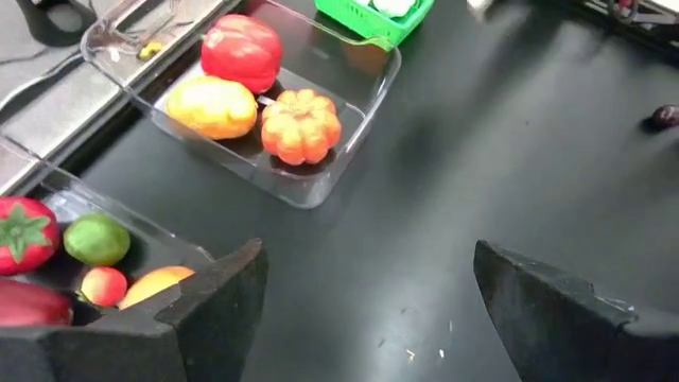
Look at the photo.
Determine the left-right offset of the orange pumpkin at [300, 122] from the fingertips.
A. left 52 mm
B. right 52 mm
A.
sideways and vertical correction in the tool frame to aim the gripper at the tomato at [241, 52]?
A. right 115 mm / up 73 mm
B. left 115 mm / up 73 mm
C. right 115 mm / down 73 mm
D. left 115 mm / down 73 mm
B.
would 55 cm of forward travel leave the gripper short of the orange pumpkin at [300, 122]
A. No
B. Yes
A.
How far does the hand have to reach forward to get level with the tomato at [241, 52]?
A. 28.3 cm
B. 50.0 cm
A.
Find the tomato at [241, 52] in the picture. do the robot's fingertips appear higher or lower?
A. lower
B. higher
A.
